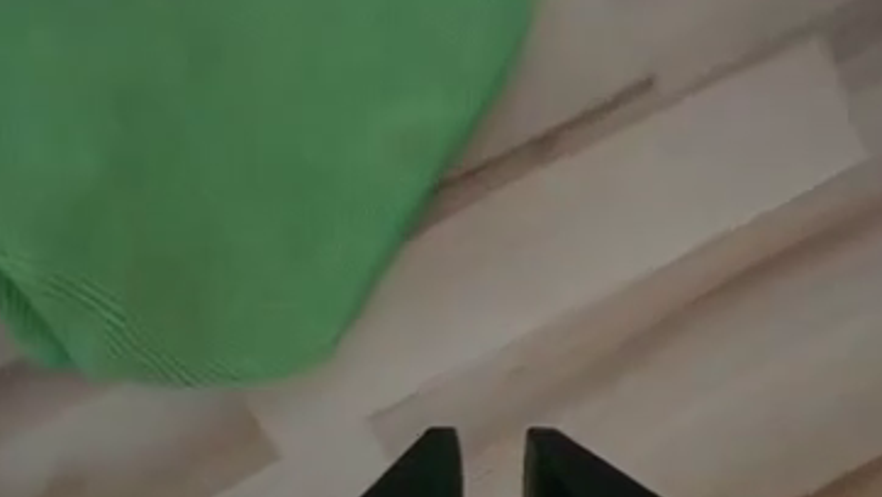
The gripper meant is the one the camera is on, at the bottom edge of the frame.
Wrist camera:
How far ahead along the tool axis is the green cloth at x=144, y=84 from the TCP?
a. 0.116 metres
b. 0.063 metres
a
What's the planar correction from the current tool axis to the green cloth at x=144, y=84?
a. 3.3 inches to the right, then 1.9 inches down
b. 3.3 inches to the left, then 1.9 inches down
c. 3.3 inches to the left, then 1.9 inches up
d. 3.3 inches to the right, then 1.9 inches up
c
